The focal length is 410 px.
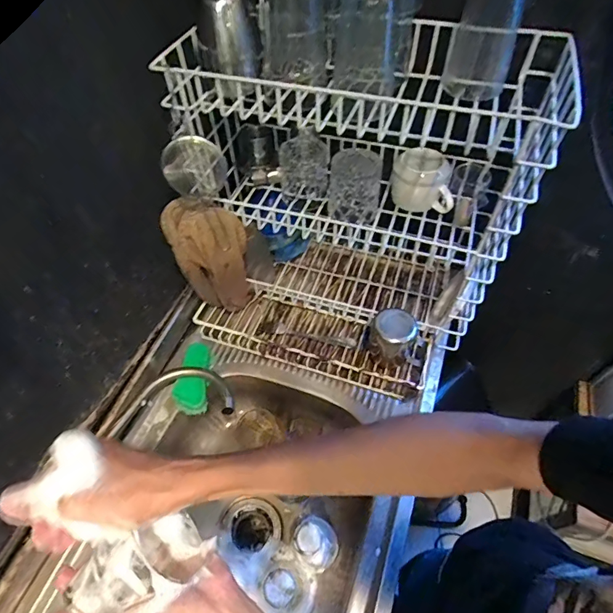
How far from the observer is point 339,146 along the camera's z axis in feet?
2.361

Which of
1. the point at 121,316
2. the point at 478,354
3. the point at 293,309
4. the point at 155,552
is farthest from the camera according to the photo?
the point at 478,354

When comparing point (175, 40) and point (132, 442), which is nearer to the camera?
point (175, 40)

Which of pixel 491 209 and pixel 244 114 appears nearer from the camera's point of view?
pixel 244 114

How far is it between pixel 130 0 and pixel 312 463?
542mm

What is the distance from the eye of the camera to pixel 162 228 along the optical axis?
0.678m

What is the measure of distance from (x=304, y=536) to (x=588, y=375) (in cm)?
85.1

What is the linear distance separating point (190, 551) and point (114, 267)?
409mm

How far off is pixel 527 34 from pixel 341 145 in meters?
0.306

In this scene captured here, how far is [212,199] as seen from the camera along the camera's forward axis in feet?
2.111

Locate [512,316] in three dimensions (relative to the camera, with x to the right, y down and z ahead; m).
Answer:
(0.494, 0.026, 1.002)

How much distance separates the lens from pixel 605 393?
0.950m

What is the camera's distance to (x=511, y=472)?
31.6 centimetres

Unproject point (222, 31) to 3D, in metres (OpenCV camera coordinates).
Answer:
(-0.104, -0.341, 0.514)

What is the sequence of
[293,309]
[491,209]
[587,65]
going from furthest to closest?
[293,309] > [491,209] > [587,65]

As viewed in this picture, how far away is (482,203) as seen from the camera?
714mm

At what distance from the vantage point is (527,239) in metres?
0.765

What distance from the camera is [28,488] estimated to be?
0.945 ft

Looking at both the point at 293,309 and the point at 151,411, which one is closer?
the point at 151,411

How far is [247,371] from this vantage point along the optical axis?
0.772 metres

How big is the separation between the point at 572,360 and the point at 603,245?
1.407 ft

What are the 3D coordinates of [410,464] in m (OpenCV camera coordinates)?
(0.083, 0.126, 0.331)

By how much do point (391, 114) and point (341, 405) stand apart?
47.5cm
